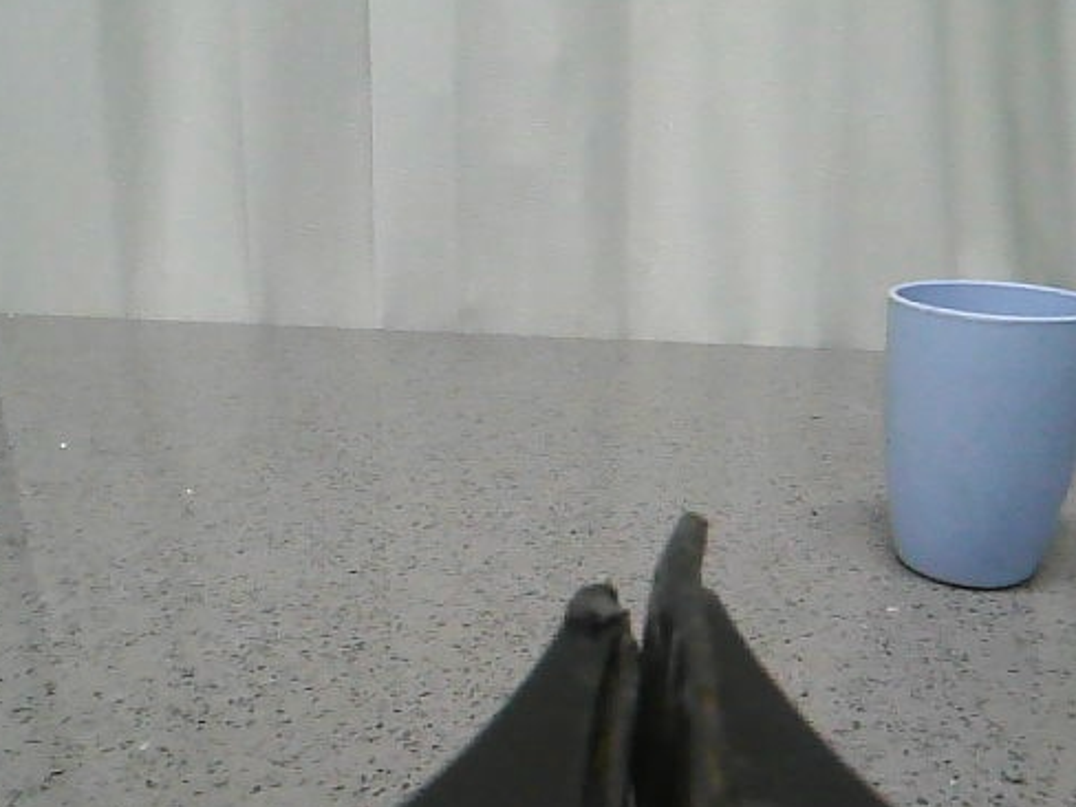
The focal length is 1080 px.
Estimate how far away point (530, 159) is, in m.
0.761
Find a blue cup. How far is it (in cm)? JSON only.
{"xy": [991, 362], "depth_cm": 36.9}
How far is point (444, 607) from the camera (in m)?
0.379
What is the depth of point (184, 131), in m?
0.766
